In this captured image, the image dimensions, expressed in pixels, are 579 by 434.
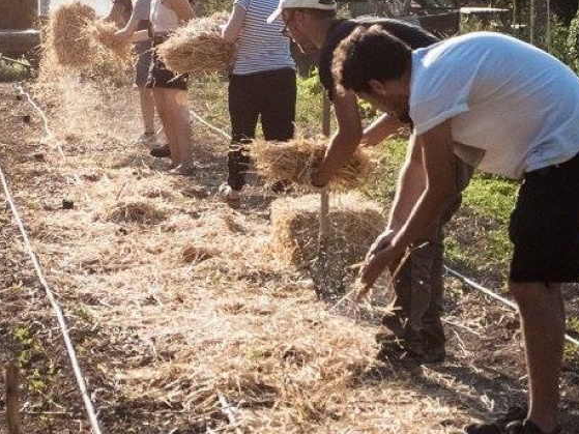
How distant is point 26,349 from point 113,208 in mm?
2787

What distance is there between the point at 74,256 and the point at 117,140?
14.1 ft

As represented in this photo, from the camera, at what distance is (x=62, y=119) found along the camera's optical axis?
12.7 meters

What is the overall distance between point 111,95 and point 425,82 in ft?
29.2

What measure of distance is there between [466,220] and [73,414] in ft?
12.3

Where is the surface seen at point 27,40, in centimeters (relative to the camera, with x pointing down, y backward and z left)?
(-259, -2074, 386)

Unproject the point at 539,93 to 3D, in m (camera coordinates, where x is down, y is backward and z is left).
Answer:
(-0.35, -4.06, -0.71)

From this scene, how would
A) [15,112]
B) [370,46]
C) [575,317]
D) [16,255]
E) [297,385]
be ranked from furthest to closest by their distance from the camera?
[15,112]
[16,255]
[575,317]
[297,385]
[370,46]

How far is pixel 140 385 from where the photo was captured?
16.7 feet

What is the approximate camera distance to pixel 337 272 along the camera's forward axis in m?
6.61

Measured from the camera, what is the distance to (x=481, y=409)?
482 centimetres

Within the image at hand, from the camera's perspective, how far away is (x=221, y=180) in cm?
954

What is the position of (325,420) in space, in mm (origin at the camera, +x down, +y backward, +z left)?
(661, -4670, -118)

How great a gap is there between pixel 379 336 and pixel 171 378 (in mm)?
797

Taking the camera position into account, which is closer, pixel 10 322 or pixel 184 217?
pixel 10 322

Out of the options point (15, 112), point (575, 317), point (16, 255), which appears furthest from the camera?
point (15, 112)

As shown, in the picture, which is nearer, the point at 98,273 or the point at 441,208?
the point at 441,208

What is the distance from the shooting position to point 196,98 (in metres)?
14.8

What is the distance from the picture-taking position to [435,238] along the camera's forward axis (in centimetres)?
515

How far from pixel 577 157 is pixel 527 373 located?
2.54 feet

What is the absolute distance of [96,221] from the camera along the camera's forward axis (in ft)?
27.0

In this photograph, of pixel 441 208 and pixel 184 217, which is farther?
pixel 184 217

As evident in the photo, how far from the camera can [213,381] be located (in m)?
5.05
